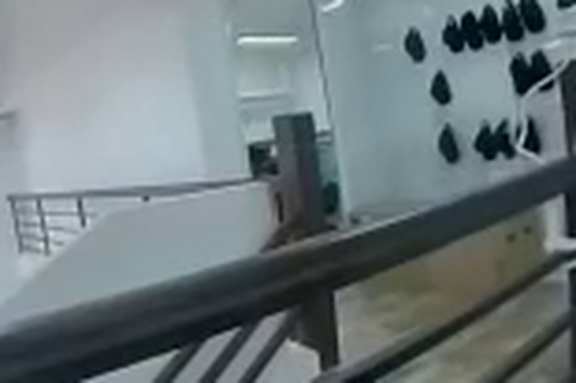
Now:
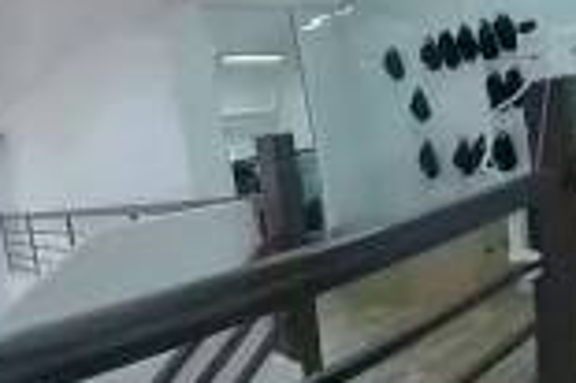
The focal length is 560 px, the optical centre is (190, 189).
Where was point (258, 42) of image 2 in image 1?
[274, 22]
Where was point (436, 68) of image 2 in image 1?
[458, 50]
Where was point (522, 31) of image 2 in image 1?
[553, 11]
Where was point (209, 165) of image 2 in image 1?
[225, 146]
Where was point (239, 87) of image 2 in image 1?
[254, 68]
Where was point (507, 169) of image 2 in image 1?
[534, 154]
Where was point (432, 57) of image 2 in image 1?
[455, 39]
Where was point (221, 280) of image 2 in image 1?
[233, 270]
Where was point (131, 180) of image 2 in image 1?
[144, 160]
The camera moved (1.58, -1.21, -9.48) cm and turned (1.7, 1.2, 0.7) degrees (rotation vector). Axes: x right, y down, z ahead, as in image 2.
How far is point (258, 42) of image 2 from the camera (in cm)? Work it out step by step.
In image 1: (274, 22)
Lens distortion: small
Without the rotation = (274, 22) rotated by (-1.7, -1.2, -0.7) degrees = (259, 39)
Parallax in y = 39 - 42 = -3 px, too small to triangulate
Depth by eye: about 443.0 cm
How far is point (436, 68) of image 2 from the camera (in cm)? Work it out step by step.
In image 1: (458, 50)
Lens distortion: too large to triangulate
Depth by eye: about 382.8 cm
